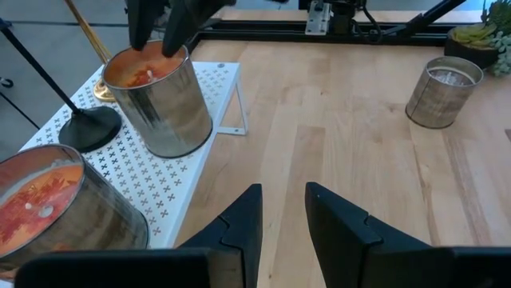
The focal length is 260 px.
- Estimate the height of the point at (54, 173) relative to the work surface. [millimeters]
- 208 millimetres.
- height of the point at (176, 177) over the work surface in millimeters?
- 139 millimetres.
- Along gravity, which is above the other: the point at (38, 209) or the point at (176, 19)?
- The point at (176, 19).
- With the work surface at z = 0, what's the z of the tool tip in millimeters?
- 245 millimetres.
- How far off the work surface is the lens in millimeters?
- 342 millimetres.
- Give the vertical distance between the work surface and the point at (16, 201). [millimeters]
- 207 millimetres.
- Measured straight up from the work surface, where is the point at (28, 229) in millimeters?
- 209 millimetres.
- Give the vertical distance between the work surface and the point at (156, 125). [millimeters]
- 190 millimetres.
